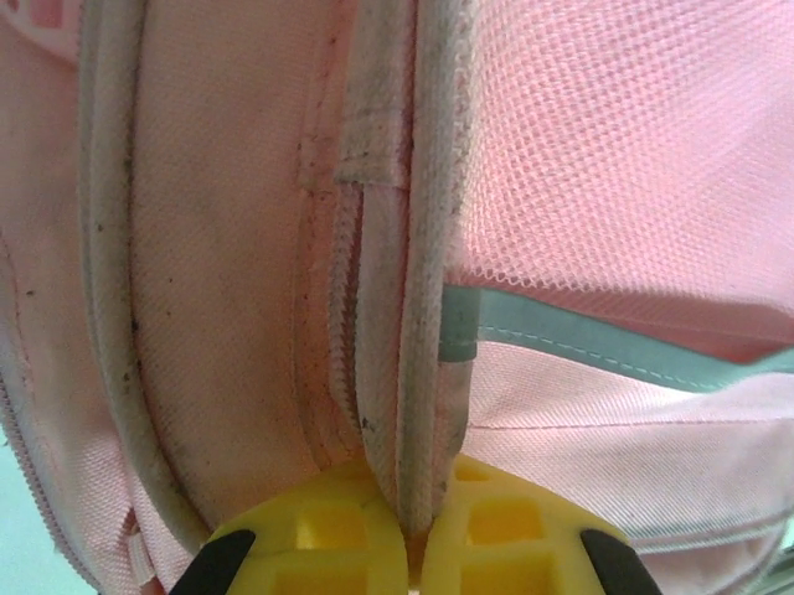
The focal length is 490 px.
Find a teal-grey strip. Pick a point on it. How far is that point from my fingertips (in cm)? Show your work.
Where the fingertips would meet: pixel (402, 478), depth ≈ 9.4 cm
Teal-grey strip: pixel (459, 300), depth ≈ 7.1 cm
Forward = object depth - fingertip depth = 7.1 - 9.4 = -2.3 cm
Right of the fingertips ≈ 0.8 cm
Down from the fingertips ≈ -3.4 cm
Distance = sqrt(forward^2 + right^2 + down^2) = sqrt((-2.3)^2 + 0.8^2 + (-3.4)^2) = 4.2 cm
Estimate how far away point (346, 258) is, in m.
0.073
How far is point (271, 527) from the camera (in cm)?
6.5
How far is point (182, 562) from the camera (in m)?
0.097
